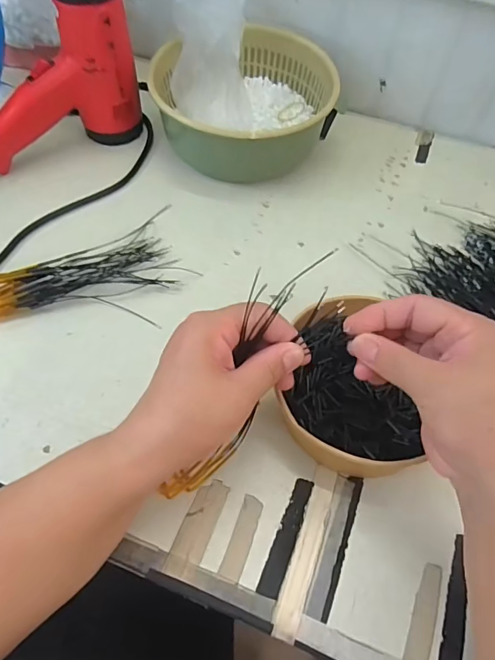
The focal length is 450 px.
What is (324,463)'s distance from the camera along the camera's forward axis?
349mm

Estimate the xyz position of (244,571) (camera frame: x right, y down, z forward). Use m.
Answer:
(-0.002, 0.163, 0.306)

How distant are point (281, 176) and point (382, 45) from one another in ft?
0.654

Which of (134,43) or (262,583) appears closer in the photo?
(262,583)

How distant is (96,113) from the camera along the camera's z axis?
1.693ft

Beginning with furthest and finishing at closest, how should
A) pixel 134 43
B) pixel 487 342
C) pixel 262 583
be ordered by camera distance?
pixel 134 43
pixel 262 583
pixel 487 342

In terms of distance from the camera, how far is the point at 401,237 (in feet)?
1.580

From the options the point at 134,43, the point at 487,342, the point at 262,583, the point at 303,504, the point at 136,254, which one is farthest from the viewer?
the point at 134,43

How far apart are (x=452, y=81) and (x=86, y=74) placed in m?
0.421

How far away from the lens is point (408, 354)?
0.269 meters

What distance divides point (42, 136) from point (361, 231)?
372 millimetres

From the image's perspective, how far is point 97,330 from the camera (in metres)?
0.408

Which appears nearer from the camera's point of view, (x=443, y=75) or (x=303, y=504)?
(x=303, y=504)

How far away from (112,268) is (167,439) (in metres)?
0.237

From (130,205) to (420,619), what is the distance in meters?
0.450

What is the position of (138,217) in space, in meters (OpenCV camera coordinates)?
(-0.116, -0.120, 0.483)

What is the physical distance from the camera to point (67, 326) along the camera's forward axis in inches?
15.89

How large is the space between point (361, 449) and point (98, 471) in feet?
0.595

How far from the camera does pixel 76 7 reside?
430mm

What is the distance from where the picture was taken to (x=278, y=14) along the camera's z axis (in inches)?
22.58

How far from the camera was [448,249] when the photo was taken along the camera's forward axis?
0.473 metres

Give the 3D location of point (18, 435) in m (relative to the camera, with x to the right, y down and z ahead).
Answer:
(-0.177, 0.081, 0.351)

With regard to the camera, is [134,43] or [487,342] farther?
[134,43]
